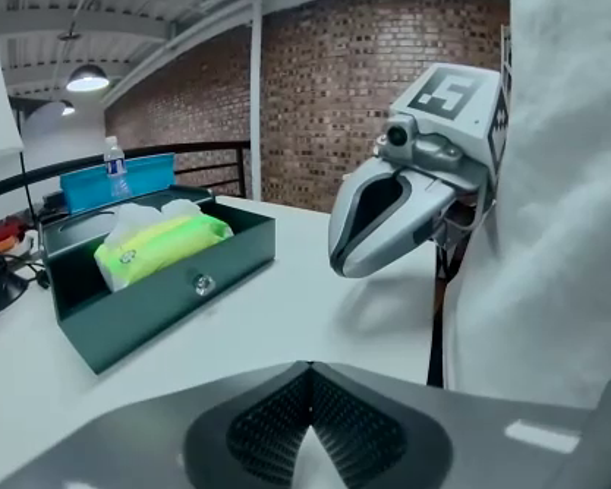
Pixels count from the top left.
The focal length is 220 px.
- Where along the depth axis is the container at (170, 297), counting from the camera, in metres?
- roughly 0.18 m
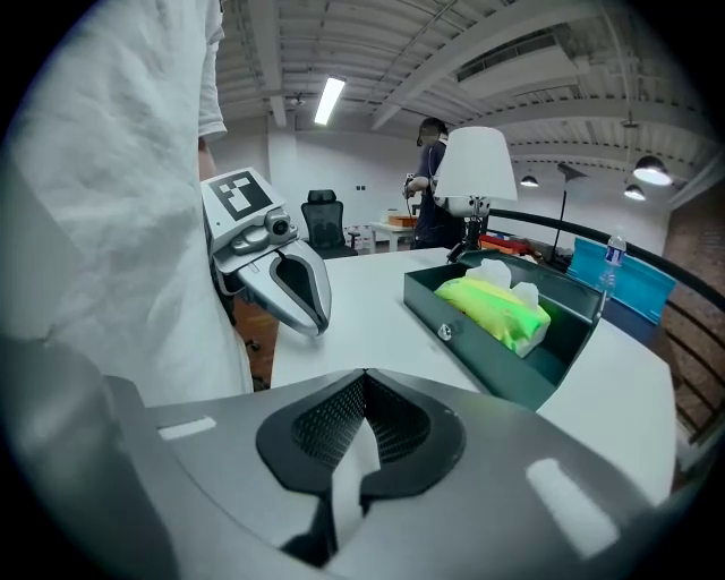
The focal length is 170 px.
- Where along the depth axis is the tissue pack at (500, 306), counting from the camera, in metres?
- roughly 0.15 m
